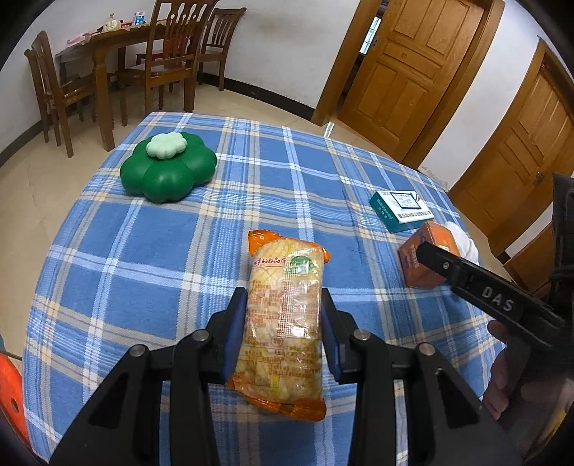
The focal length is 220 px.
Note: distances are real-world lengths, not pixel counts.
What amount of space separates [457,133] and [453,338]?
1744 millimetres

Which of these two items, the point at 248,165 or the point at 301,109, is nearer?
the point at 248,165

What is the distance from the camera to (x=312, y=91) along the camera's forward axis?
154.2 cm

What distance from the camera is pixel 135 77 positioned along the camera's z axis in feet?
2.492

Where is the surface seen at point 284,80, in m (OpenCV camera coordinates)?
(0.001, -1.359, 1.564)

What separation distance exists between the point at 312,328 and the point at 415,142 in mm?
2015

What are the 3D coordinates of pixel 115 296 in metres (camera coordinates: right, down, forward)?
(-0.115, 0.041, 0.114)

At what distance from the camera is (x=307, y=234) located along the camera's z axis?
0.629 ft

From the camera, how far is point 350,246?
197 millimetres

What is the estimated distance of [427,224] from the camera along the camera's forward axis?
17.2cm

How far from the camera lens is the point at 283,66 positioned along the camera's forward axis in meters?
1.470

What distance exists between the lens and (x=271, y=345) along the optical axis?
0.095 m

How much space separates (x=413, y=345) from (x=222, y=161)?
0.262 m

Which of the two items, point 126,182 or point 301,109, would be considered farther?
point 301,109

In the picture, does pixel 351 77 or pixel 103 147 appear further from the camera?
pixel 351 77

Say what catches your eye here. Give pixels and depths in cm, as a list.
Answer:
- blue plaid tablecloth (179, 251): 15.0 cm
- green flower-shaped case (169, 169): 16.1 cm

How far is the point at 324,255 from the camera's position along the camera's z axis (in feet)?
0.416
